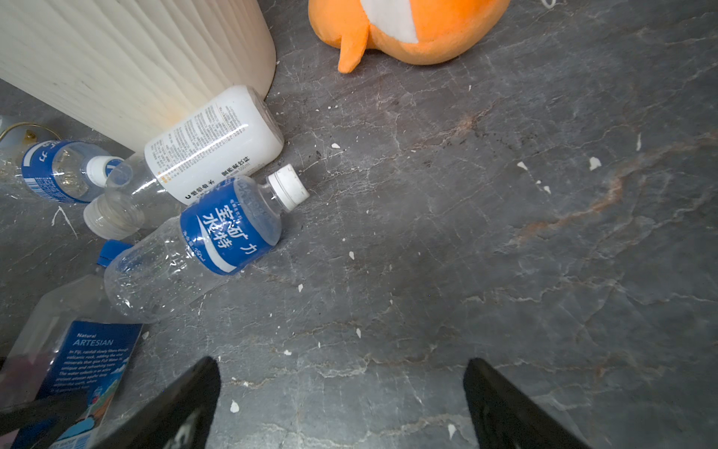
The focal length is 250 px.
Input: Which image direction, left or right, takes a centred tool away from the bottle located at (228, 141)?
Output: right
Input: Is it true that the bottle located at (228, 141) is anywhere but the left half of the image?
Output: no
